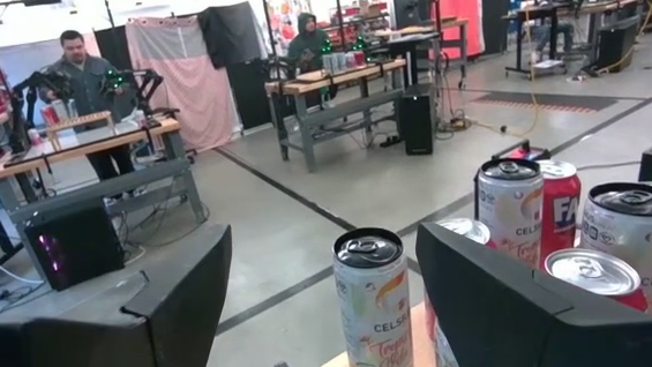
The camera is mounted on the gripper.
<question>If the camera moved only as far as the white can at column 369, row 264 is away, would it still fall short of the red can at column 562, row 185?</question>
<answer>yes</answer>
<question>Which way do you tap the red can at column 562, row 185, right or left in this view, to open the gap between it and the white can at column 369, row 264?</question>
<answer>right</answer>
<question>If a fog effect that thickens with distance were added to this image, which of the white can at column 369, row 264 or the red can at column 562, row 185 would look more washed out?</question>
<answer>the red can</answer>
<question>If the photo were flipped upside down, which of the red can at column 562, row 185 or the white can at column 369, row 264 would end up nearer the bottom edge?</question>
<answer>the red can</answer>
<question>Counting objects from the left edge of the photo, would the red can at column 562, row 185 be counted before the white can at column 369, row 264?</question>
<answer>no</answer>
